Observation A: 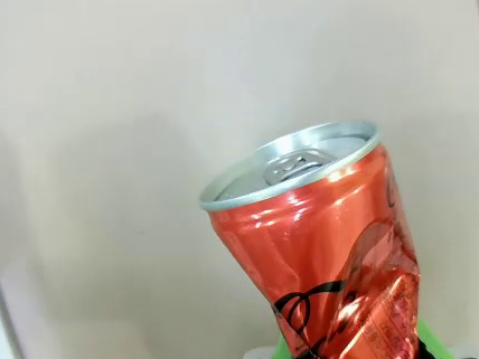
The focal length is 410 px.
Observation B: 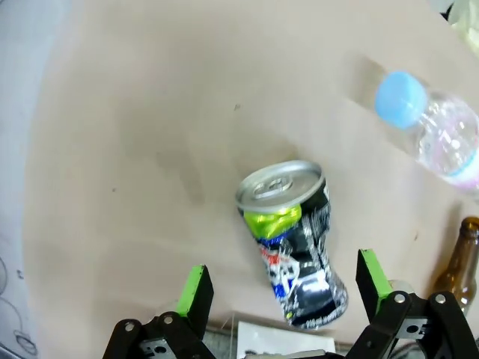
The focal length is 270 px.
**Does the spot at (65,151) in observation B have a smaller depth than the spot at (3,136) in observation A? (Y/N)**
Y

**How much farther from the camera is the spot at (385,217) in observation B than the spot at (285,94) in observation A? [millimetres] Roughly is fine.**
29

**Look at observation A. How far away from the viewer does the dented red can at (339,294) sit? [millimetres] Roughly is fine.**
96

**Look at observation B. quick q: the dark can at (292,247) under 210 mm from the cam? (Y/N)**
Y

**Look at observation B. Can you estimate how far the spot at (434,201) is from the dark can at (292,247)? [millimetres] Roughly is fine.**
163

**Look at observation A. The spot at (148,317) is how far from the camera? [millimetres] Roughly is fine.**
199

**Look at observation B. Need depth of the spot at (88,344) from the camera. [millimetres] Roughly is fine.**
235

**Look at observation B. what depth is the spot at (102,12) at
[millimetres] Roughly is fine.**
123

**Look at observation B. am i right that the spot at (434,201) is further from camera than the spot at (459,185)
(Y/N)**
Y

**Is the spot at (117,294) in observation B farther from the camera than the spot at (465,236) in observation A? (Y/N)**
Y

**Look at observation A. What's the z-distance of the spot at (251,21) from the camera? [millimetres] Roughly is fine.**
176

